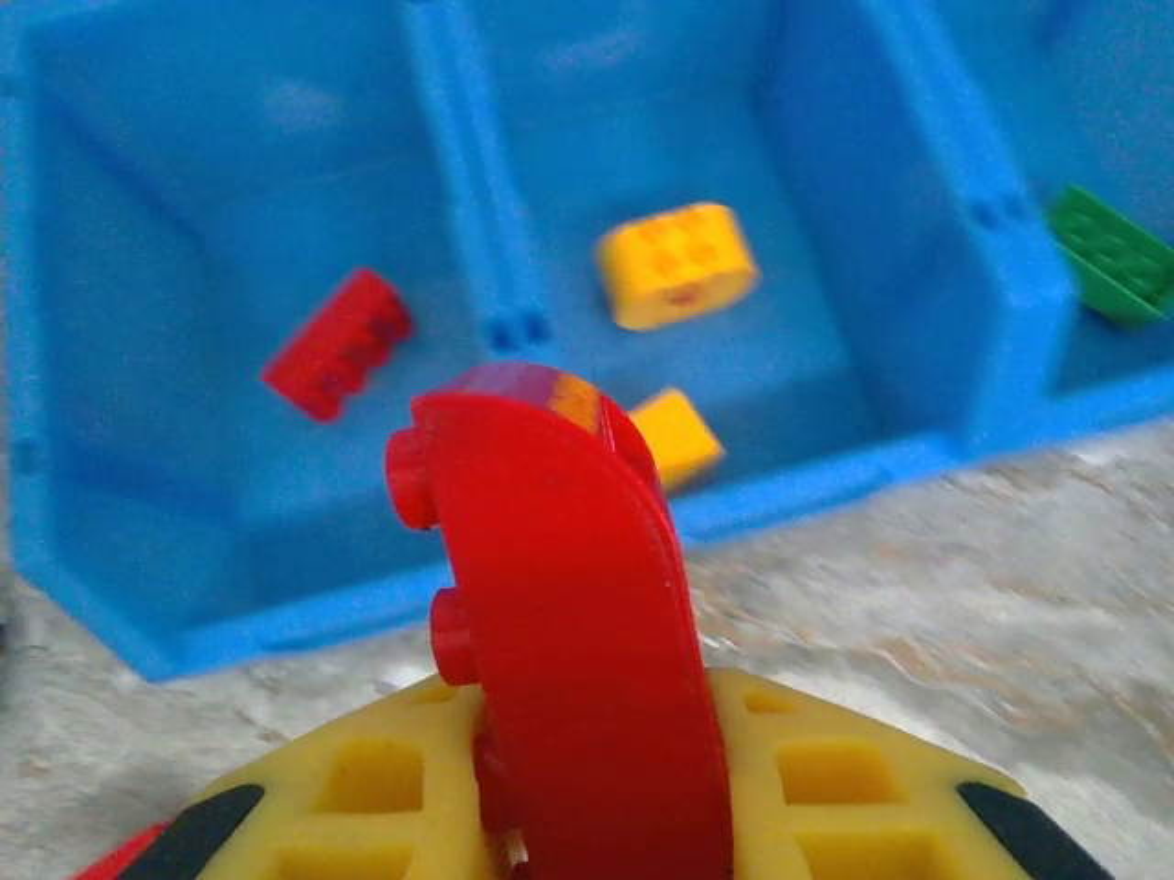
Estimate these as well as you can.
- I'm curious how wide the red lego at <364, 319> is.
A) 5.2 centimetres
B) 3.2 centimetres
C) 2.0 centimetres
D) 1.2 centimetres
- B
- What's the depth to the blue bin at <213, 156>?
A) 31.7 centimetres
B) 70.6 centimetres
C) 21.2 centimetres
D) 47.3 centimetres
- A
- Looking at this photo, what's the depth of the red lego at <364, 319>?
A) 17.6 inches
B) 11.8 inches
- B
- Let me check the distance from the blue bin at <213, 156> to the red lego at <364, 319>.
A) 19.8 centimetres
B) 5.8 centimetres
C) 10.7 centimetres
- C
